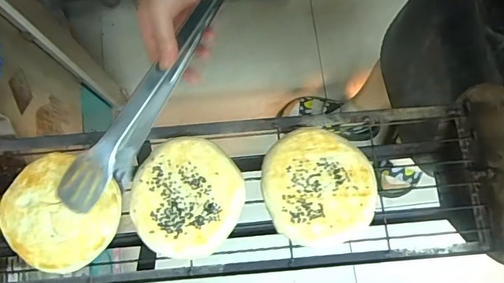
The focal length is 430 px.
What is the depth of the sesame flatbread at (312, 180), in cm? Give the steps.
Edge pixels: (319, 128), (319, 248)
Actual size ≈ 12.1 cm
Size in the image = 248 - 128 = 120 px
Depth = focal length · actual size / size in the image = 430 · 12.1 / 120 = 43.4 cm
